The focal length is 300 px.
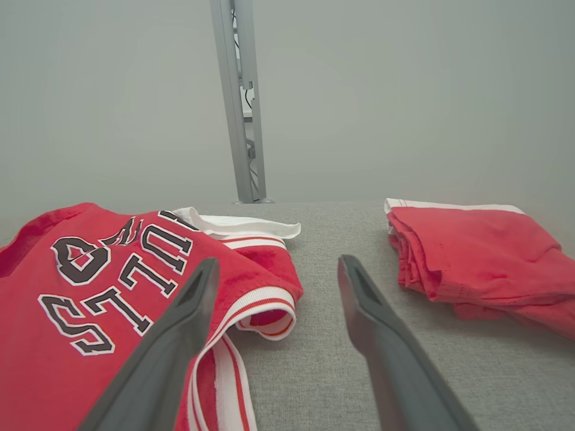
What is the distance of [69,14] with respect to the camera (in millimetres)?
553

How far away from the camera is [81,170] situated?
691 mm

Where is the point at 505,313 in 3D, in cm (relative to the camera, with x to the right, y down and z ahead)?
(15.3, 6.9, 20.5)

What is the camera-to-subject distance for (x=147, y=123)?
0.65m

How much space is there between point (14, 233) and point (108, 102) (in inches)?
13.83

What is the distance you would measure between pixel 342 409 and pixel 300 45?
61.7cm

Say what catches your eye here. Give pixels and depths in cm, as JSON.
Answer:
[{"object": "garment", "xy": [11, 335], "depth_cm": 17.2}]

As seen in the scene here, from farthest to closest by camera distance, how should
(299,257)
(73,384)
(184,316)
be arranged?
(299,257) → (73,384) → (184,316)

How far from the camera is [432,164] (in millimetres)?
685

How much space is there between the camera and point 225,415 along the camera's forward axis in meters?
0.15

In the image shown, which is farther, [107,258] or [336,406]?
[107,258]

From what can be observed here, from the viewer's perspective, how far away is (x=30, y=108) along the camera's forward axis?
2.052ft

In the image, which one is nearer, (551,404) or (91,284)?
(551,404)

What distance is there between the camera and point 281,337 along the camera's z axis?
185 millimetres

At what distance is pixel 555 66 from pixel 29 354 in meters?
0.88

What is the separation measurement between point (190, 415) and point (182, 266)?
103 mm

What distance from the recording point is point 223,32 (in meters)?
0.58

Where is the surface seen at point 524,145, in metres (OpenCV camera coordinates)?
(0.512, -0.152, 0.658)
